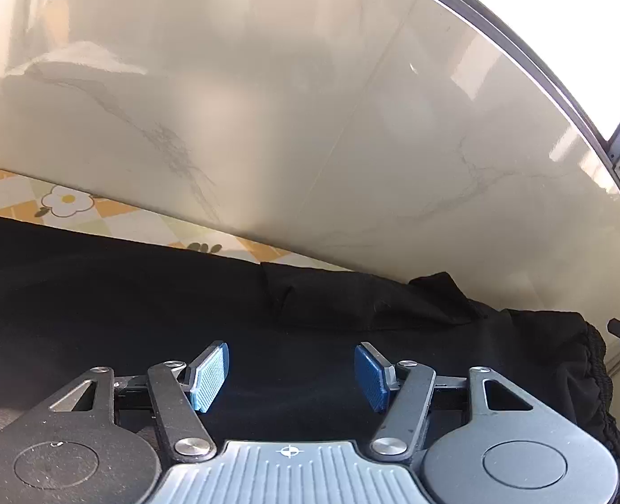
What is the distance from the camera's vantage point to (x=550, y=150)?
25.2 centimetres

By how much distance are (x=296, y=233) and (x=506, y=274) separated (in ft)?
0.81

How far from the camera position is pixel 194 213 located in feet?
0.92

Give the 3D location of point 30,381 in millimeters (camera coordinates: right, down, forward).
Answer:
(-157, 71, 127)

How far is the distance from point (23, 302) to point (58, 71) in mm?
176

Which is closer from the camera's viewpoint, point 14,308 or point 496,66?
point 14,308

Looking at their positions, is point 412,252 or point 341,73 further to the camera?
point 412,252

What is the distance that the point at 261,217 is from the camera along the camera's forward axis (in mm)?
289

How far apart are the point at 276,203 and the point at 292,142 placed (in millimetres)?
58

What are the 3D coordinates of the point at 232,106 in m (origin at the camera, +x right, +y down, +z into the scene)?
(-0.055, -0.105, 0.220)

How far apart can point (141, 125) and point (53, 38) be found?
0.11m

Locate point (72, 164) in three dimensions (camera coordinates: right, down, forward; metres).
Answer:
(-0.207, -0.080, 0.231)

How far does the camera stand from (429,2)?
0.565 feet

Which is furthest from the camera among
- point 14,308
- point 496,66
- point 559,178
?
point 559,178

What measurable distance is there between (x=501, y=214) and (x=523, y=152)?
0.241ft

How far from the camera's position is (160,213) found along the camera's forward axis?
0.28 meters

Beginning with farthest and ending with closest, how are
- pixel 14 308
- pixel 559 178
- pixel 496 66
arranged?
pixel 559 178 > pixel 496 66 > pixel 14 308

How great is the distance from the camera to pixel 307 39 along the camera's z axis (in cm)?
19.0

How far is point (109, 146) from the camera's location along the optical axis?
227 mm

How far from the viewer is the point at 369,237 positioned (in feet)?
1.03

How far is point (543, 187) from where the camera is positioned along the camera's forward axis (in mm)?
280

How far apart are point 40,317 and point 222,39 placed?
21.7 cm

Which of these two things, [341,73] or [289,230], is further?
[289,230]
